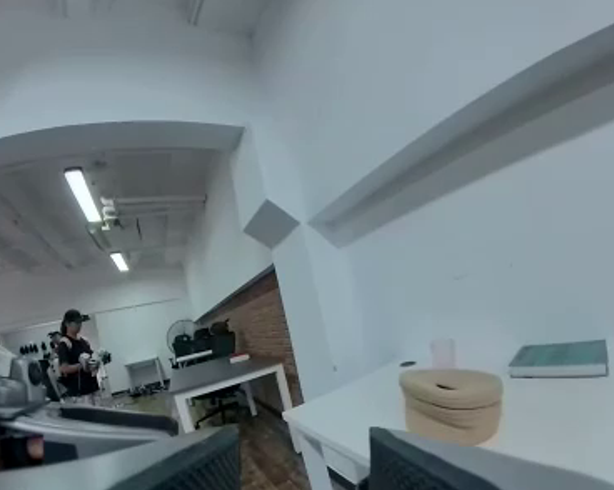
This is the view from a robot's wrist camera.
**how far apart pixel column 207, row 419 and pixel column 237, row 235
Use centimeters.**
From pixel column 207, row 419 to pixel column 237, row 235 it is 220.2 centimeters.

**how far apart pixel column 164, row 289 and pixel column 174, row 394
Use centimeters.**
From pixel column 164, row 289 to pixel column 174, row 394 it is 483.9 centimeters.

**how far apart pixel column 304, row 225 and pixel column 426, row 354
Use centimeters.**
From pixel column 304, row 225 to pixel column 426, row 354 it is 79.8 centimeters.

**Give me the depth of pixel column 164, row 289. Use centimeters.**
The estimated depth of pixel column 164, row 289 from the camera is 532.2 centimeters.

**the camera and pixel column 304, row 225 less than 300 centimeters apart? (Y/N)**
Y

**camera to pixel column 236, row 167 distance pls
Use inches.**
Pixel column 236, row 167 is at a depth of 60.4 inches.

